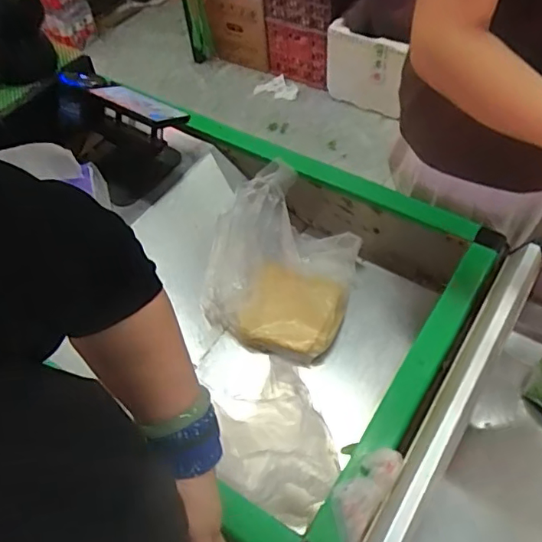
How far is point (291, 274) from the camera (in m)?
0.77
